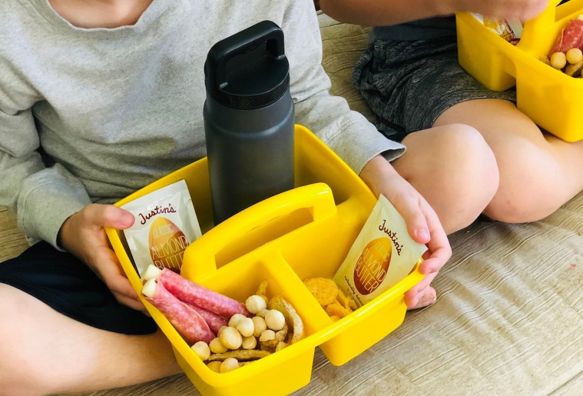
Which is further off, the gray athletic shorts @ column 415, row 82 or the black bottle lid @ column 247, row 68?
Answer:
the gray athletic shorts
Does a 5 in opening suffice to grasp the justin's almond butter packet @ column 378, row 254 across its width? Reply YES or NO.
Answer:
YES
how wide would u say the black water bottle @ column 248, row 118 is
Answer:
3.5 in
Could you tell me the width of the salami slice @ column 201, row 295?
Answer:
0.8 in
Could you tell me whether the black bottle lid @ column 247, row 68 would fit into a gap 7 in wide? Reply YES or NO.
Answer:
YES
